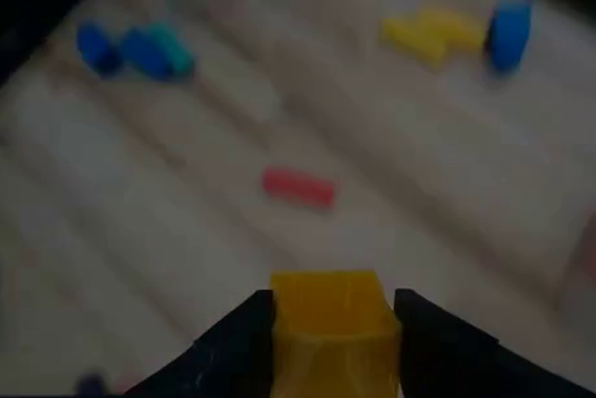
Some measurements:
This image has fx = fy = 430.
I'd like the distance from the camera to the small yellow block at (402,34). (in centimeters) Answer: 44.7 centimeters
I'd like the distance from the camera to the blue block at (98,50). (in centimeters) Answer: 48.5 centimeters
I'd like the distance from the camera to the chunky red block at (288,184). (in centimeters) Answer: 43.7 centimeters
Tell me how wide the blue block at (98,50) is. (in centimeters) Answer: 3.8 centimeters
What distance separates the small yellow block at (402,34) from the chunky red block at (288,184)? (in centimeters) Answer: 20.0 centimeters
